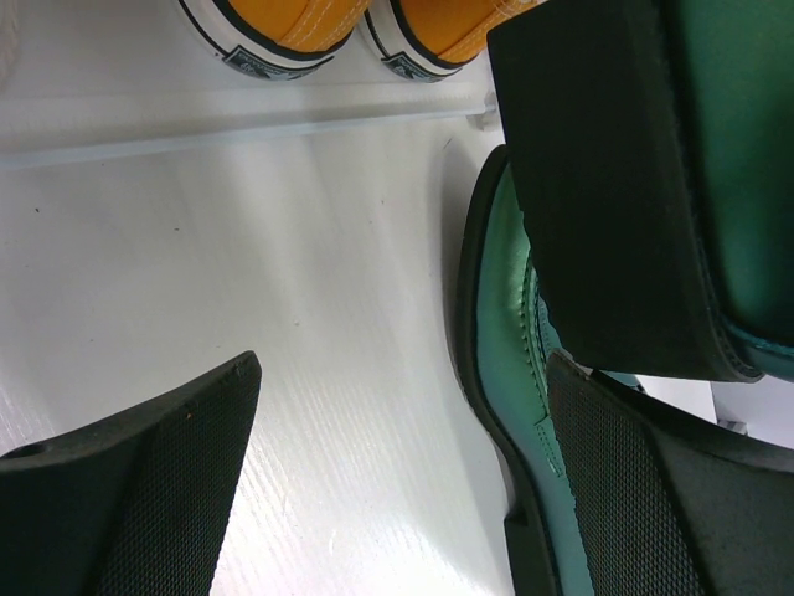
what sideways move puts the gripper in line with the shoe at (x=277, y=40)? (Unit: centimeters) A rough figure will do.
About 4 cm left.

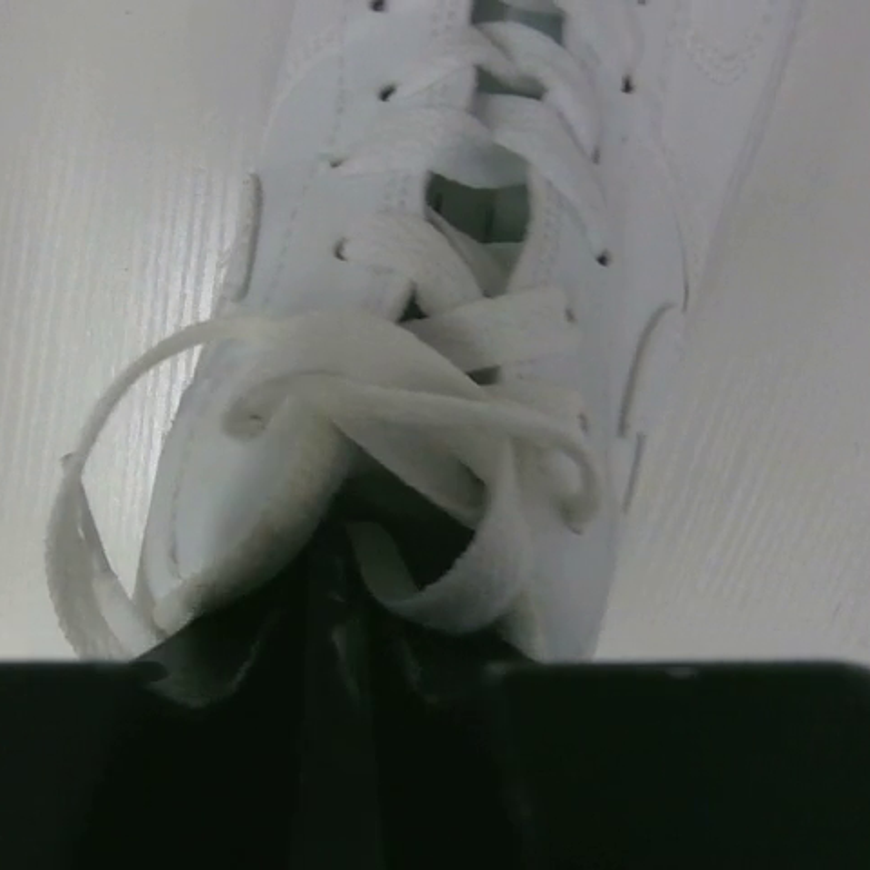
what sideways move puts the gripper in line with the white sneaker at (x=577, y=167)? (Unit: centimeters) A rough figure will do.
About 3 cm right.

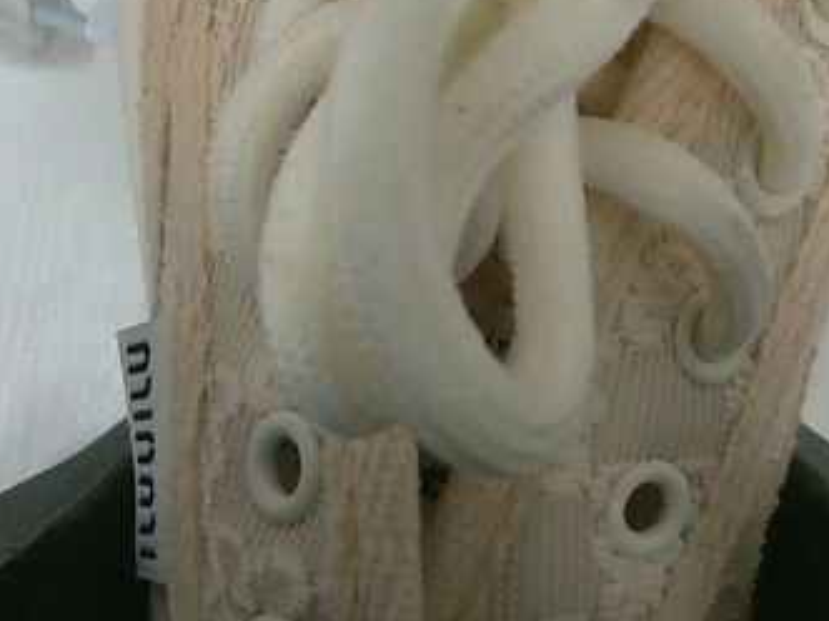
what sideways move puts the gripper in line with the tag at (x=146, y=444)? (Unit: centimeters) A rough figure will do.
About 3 cm left.

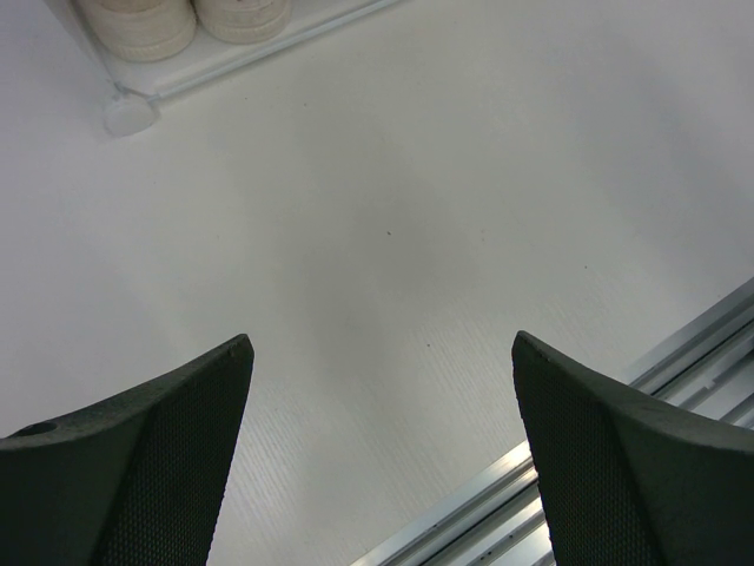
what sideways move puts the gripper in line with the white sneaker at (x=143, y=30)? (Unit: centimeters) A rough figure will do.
About 18 cm left.

